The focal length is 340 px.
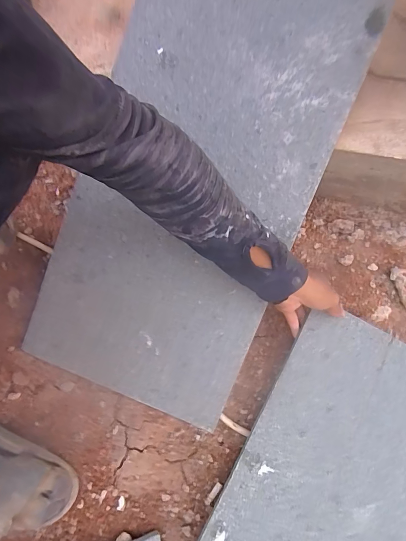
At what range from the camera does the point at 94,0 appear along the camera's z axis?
526 mm

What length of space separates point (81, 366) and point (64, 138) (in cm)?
35.5

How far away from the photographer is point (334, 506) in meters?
0.417

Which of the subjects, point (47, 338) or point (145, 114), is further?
point (47, 338)

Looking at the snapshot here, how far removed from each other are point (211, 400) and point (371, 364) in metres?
0.231

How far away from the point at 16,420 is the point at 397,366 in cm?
55.7

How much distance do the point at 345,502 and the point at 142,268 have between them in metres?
0.400

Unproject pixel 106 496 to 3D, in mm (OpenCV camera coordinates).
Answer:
(-132, 310, 475)

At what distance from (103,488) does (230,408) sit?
20.4cm

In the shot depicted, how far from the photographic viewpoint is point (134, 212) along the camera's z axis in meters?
0.465

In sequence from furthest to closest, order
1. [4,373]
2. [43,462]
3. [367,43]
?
[4,373] > [43,462] > [367,43]

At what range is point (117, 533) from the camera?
0.462m

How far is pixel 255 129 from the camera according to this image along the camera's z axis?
16.73 inches

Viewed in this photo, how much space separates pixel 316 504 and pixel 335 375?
0.161m

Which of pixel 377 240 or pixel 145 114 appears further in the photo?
pixel 377 240

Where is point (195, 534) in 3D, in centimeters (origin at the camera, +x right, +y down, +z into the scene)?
(-0.8, 35.6, 45.8)

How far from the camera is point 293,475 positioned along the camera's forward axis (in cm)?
42.7

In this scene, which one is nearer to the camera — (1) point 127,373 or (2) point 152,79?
(2) point 152,79

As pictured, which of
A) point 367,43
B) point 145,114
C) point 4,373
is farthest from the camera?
point 4,373

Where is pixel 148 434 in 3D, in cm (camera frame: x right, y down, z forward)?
(-7.7, 23.5, 49.3)

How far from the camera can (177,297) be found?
469 mm

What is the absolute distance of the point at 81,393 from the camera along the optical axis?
0.520m

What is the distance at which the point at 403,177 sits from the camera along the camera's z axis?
0.455 metres
